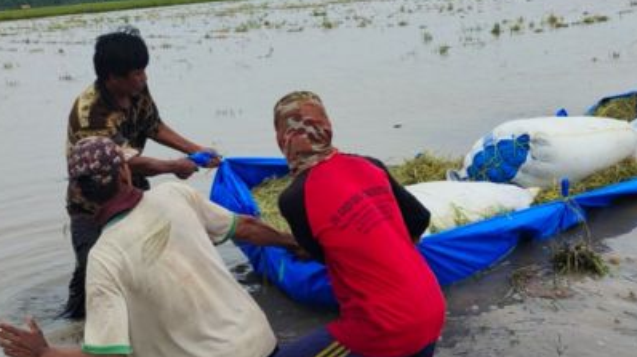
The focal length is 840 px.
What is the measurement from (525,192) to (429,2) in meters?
25.0

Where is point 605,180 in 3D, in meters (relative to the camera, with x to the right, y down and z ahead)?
(1.77, 0.01, 5.20)

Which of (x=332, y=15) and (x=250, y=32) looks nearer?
(x=250, y=32)

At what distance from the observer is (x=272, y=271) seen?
14.1ft

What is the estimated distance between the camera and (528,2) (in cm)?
2417

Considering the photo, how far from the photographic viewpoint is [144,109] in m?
4.18

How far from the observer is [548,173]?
498 centimetres

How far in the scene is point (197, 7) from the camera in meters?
43.1

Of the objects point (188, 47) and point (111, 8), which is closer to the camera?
point (188, 47)

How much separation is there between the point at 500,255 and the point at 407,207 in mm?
1418

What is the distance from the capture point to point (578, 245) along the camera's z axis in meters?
4.18

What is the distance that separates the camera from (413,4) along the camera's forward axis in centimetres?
2874

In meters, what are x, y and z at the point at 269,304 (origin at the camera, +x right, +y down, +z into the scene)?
(-0.25, 0.64, 4.22)

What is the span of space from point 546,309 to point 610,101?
3704 mm

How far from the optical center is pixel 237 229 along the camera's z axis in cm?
307

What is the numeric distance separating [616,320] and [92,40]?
22302 mm

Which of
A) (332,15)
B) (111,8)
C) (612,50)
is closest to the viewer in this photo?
(612,50)

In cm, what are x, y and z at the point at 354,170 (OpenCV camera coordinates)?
(12, -3, 284)

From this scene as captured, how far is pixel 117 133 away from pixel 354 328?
68.0 inches

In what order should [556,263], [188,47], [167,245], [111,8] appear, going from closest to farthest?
[167,245] < [556,263] < [188,47] < [111,8]

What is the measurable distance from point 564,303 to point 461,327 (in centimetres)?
50

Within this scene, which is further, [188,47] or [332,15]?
[332,15]

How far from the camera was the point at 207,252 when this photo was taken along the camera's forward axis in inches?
110
